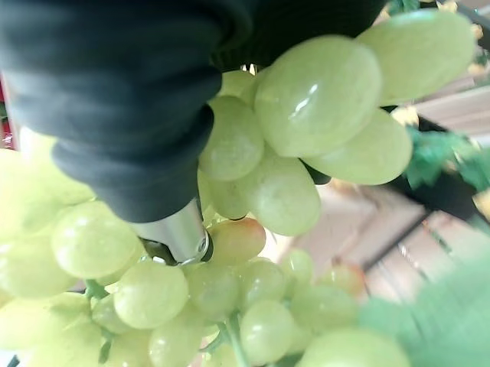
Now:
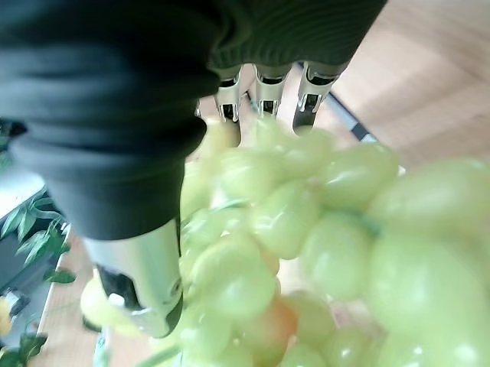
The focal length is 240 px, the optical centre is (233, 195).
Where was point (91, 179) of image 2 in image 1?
on the gripper
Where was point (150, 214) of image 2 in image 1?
on the gripper
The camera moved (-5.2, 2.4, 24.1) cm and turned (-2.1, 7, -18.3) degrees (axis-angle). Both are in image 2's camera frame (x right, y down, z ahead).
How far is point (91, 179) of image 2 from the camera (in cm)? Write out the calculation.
Same point in image 1: it moves with the camera, so can't triangulate
Depth by eye ≈ 5.5 cm
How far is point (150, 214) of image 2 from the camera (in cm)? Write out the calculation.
Same point in image 1: it moves with the camera, so can't triangulate
Depth by eye ≈ 6.6 cm
